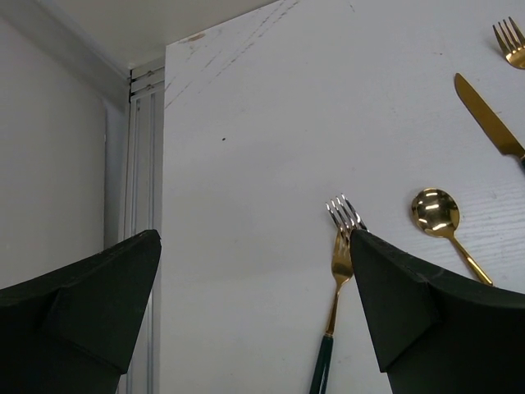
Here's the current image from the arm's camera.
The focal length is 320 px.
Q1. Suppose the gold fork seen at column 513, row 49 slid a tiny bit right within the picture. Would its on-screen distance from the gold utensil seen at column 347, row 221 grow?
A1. yes

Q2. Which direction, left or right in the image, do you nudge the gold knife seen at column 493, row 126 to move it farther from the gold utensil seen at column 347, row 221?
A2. right

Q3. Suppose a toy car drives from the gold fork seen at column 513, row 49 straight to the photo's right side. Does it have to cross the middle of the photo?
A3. no

